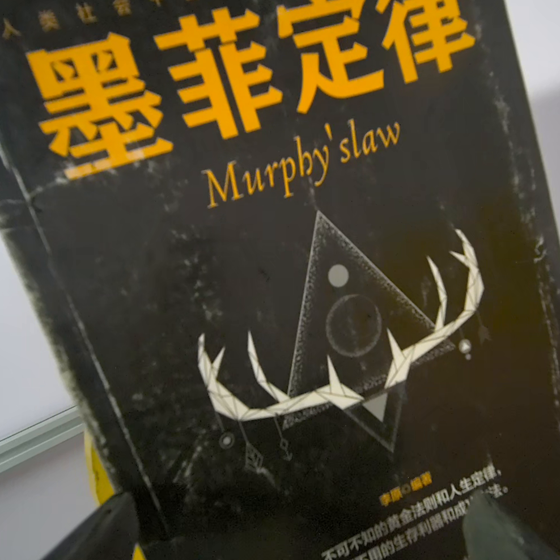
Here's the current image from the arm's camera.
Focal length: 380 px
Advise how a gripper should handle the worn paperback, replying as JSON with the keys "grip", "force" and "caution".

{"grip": "hold it closed across its thickness, with a finger on each cover", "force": "gentle but firm enough to stop it slipping", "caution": "avoid scraping the scuffed edges or bending the cover"}

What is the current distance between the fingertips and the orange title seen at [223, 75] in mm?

105 millimeters

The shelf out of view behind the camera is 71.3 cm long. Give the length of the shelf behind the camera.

The shelf behind the camera is 71.3 cm long.

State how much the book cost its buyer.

Can't tell from the photo.

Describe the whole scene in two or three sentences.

A dark, scuffed book with orange lettering fills most of the view, tilted against a pale background. Its cover shows white antlers in front of a triangle, with smaller text near the bottom. Dark gripper tips show at the lower edge, and a bit of yellow peeks out at the lower left.

